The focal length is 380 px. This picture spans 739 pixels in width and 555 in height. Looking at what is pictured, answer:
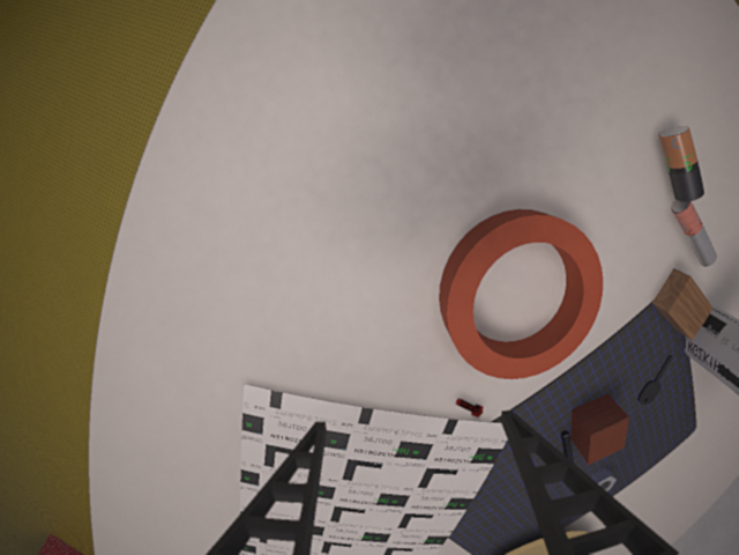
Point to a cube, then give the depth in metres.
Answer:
[598, 428], 0.236 metres

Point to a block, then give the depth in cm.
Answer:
(682, 303), 21.9 cm

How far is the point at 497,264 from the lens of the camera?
0.229m

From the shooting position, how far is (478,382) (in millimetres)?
257

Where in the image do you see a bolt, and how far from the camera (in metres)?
(470,407), 0.255 metres

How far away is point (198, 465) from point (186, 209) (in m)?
0.222

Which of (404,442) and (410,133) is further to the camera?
(404,442)

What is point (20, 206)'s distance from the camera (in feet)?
2.494

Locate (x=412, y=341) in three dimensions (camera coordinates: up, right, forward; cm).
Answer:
(-4.2, 2.9, 24.4)

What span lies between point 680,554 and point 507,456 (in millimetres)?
585

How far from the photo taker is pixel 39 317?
2.858 ft

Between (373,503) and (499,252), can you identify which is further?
(373,503)

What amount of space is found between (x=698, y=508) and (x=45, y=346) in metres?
1.722

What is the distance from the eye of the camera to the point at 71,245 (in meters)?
0.807

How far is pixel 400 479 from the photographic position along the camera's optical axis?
28.3 cm

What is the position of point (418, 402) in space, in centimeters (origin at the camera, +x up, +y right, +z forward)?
(-9.1, 3.6, 26.1)

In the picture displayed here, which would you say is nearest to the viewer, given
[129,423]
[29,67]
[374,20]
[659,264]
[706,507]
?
[374,20]

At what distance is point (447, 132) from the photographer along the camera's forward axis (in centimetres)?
20.3

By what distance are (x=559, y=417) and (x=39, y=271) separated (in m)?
1.285

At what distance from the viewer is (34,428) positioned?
1.025 meters

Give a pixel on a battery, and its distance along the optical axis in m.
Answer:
(681, 163), 0.187 m
